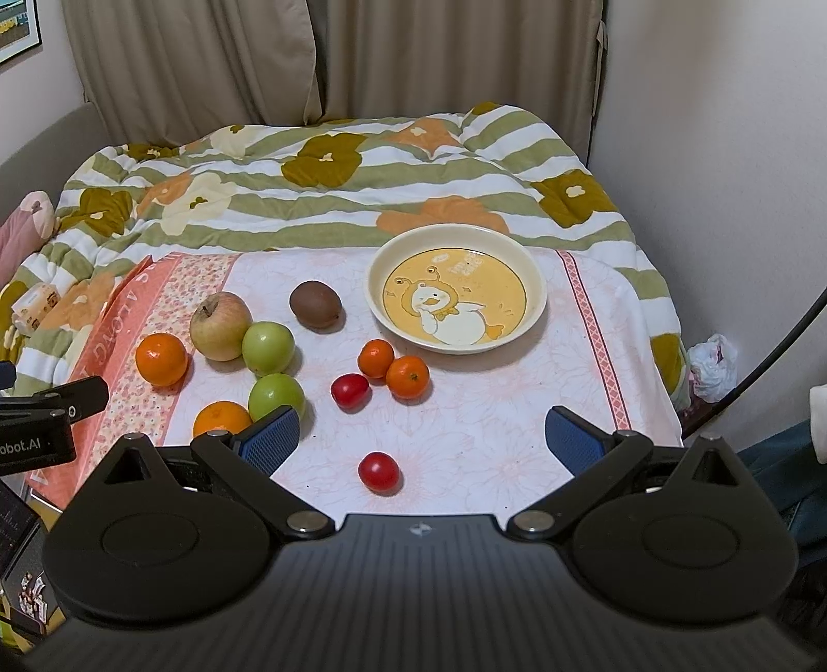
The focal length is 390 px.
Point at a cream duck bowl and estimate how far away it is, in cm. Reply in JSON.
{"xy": [532, 269], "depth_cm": 41.8}
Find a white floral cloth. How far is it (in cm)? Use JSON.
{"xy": [491, 413], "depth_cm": 33.4}
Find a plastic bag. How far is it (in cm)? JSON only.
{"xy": [715, 364], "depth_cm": 63.8}
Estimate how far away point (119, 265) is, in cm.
77.6
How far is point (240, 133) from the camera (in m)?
1.169
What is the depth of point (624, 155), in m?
1.060
